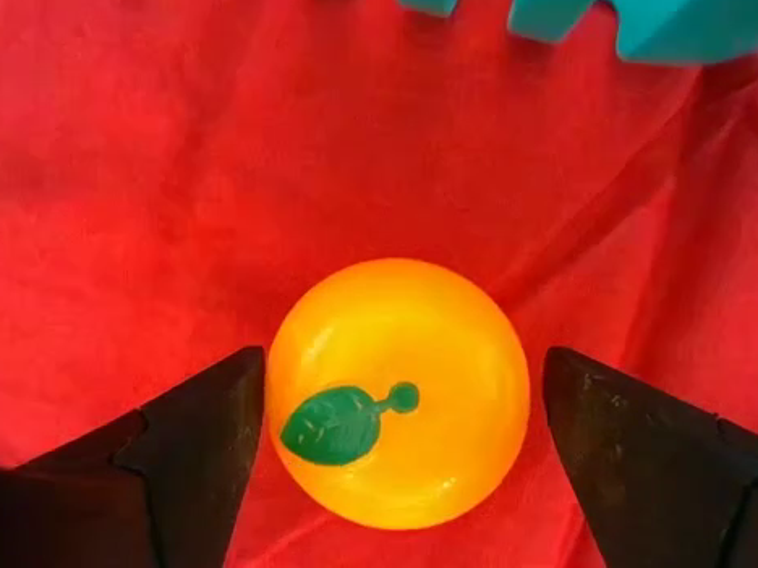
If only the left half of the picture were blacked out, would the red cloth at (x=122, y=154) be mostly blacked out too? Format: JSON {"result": "yes"}
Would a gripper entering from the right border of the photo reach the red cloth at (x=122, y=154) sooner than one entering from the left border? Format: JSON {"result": "no"}
